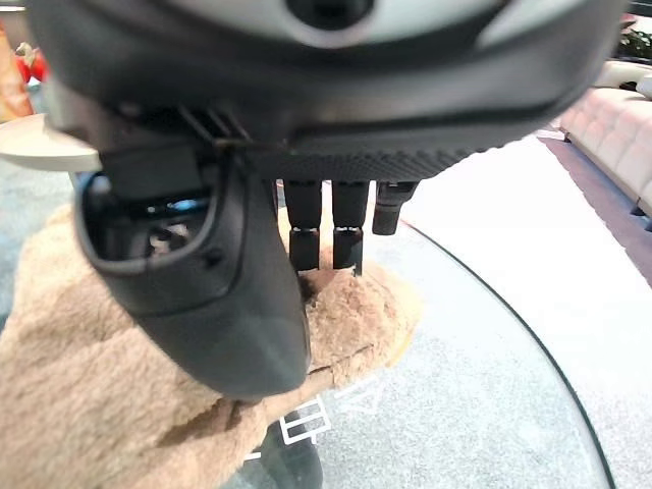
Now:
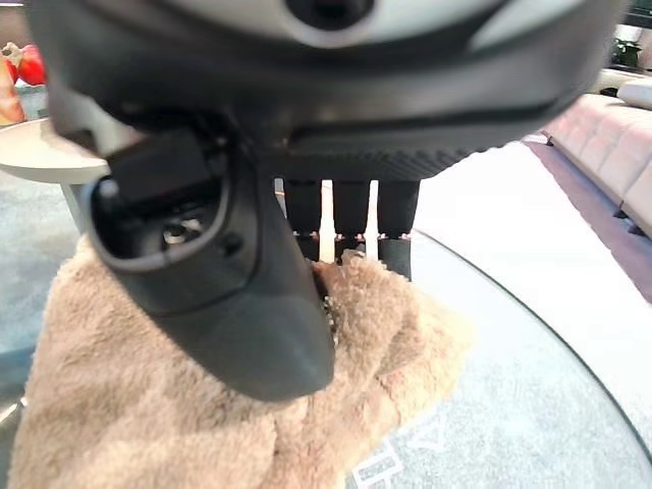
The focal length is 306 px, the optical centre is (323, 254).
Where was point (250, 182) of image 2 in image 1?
on the gripper
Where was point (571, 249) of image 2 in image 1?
[582, 246]
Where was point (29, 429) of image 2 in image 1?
out of view
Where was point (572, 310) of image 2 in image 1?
[578, 308]
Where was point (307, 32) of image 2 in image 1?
on the gripper
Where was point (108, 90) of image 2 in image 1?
on the gripper
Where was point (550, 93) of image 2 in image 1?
on the gripper
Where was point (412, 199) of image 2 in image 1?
on the gripper
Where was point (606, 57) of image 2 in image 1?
on the gripper
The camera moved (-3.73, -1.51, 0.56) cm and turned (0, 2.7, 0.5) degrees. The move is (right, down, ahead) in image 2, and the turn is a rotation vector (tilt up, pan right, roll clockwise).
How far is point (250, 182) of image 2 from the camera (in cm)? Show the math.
Match in image 1: it moves with the camera, so can't triangulate
Depth ≈ 5.8 cm
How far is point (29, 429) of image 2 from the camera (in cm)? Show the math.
Match in image 1: out of view, so can't triangulate
Depth ≈ 9.5 cm
